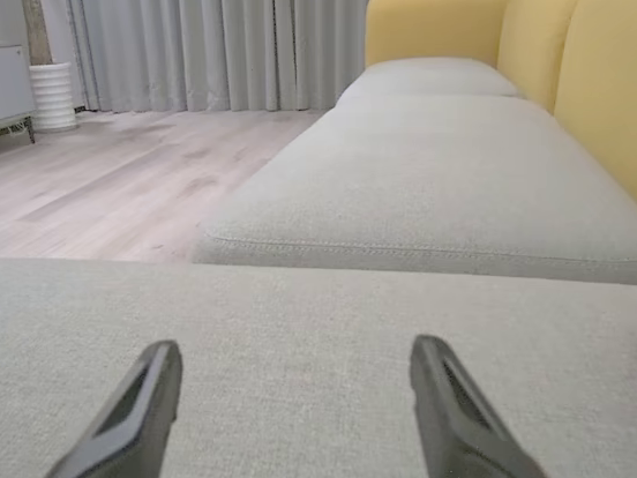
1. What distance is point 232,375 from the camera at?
11.7 in
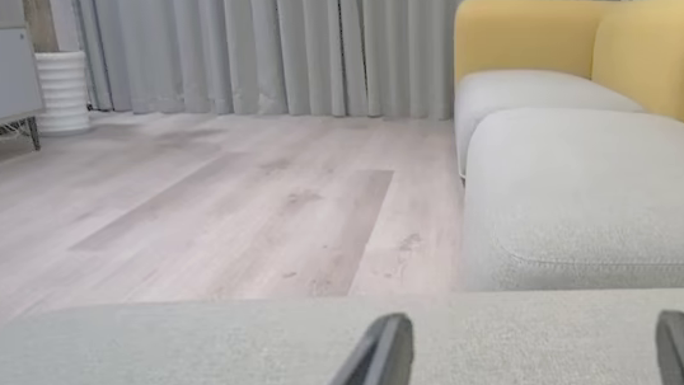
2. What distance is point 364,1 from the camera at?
143.7 in
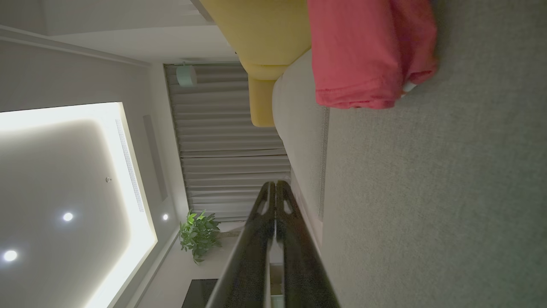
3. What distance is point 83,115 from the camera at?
86.2 in
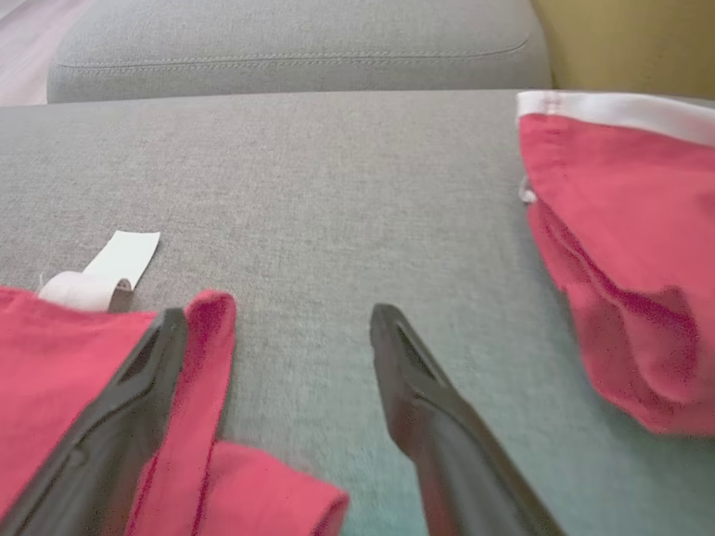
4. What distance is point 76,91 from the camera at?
17.8 in
